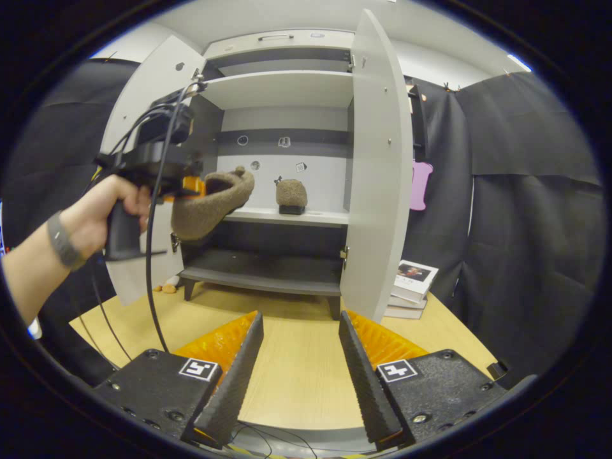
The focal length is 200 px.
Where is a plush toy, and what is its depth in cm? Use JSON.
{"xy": [167, 288], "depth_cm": 58.5}
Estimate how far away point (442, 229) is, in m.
0.899
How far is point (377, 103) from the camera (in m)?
0.240
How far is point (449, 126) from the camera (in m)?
0.762
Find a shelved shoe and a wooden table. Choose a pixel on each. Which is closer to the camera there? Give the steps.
Shelved shoe: pixel (291, 194), depth ≈ 44.8 cm
Wooden table: pixel (287, 373), depth ≈ 32.8 cm
Depths: 32.8 < 44.8
Answer: wooden table
